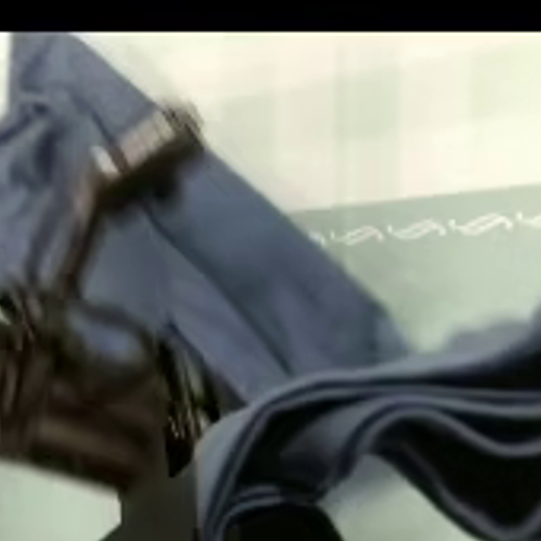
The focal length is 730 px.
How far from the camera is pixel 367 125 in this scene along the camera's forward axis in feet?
1.498

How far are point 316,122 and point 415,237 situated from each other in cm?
9.9

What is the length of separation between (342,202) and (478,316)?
0.351 feet

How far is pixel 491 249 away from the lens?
41.5cm

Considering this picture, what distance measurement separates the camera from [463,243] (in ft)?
1.383

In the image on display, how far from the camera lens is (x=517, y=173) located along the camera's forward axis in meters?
0.417

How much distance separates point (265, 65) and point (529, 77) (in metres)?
0.161

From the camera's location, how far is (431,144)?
439 millimetres

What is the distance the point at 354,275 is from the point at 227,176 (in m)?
0.101

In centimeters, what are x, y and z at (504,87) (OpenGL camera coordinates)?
(12.8, 10.0, -42.8)

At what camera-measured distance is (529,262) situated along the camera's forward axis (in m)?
0.406

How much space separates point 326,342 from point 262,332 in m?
0.037

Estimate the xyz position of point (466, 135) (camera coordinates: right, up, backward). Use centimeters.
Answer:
(10.9, 7.5, -43.2)

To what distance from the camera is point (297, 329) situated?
0.425 m

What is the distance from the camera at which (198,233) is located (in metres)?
0.445

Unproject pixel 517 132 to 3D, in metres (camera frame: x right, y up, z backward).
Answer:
(0.134, 0.075, -0.421)

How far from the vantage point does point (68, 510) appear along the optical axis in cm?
49.5

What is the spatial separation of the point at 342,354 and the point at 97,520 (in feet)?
0.702
